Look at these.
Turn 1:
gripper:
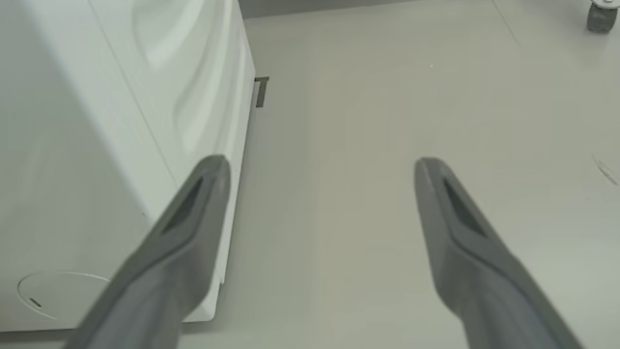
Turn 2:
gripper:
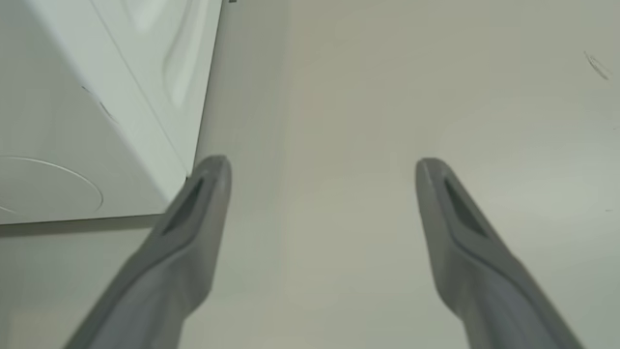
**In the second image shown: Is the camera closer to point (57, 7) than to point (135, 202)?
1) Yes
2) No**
1)

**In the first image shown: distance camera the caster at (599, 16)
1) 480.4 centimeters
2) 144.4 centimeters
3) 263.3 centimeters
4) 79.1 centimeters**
4)

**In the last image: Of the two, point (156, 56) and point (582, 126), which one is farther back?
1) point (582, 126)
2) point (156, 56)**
1)

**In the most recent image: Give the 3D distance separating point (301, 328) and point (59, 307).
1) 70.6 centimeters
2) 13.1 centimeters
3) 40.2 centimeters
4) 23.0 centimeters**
4)

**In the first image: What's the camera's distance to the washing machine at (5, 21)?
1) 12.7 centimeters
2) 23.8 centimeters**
2)

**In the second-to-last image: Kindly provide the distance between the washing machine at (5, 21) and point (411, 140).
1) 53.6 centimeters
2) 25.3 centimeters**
1)

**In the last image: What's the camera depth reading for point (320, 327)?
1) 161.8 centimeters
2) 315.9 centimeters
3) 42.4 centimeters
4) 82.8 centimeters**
3)

